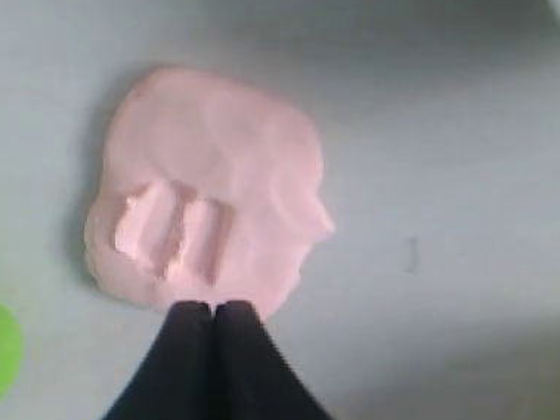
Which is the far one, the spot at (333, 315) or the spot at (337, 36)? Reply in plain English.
Of the spot at (333, 315) and the spot at (337, 36), the one with the larger depth is the spot at (333, 315).
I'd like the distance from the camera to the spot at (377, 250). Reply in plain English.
In this image, the depth of the spot at (377, 250) is roughly 187 millimetres.
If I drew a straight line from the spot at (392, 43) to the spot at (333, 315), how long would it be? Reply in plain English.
A string stretched from the spot at (392, 43) to the spot at (333, 315) would measure 71 millimetres.
